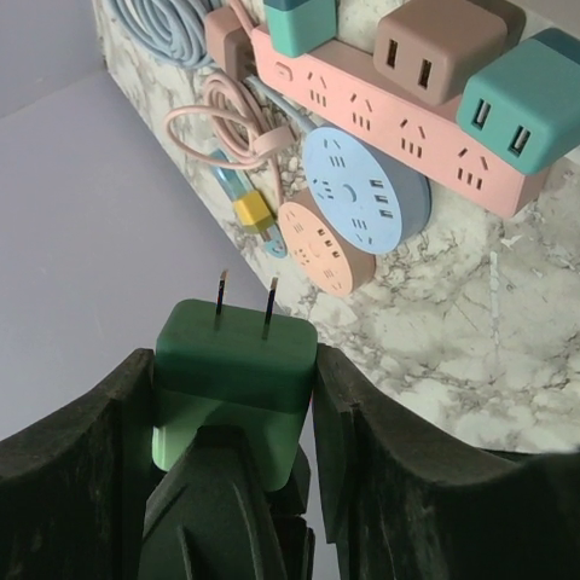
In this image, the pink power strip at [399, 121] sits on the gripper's right.
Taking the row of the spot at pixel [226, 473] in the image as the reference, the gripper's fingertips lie above it.
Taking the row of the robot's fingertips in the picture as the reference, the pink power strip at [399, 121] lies above it.
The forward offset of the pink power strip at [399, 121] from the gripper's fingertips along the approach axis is 8 inches.
